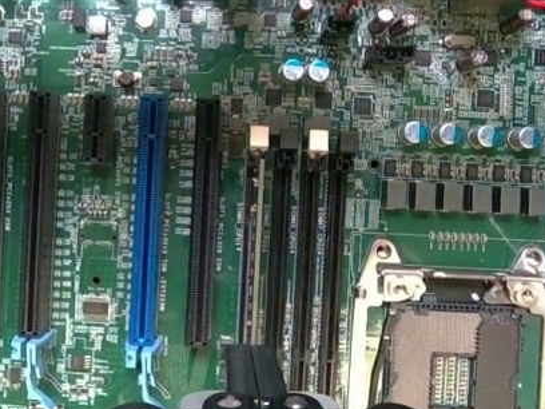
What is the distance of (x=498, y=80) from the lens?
0.675 ft

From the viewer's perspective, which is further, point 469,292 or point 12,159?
point 469,292

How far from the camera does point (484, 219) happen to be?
0.208 metres

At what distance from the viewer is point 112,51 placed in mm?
190

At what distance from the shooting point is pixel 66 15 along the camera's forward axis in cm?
18.7

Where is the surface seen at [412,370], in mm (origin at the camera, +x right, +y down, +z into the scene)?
(51, 62, 208)

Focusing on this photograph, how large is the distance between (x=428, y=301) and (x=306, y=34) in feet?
0.361

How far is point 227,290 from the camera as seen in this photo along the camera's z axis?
0.200 m

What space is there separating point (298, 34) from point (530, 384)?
0.158 m

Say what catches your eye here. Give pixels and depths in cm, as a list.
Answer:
- open silver processor socket (460, 354): 20.9 cm

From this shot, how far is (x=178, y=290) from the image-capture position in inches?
7.84

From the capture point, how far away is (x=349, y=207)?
203 mm

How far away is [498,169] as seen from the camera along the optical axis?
206 mm

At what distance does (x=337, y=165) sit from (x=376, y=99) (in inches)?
1.31

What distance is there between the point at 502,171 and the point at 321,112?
71mm

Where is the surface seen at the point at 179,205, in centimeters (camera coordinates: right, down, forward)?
(-3.5, 0.0, 19.7)
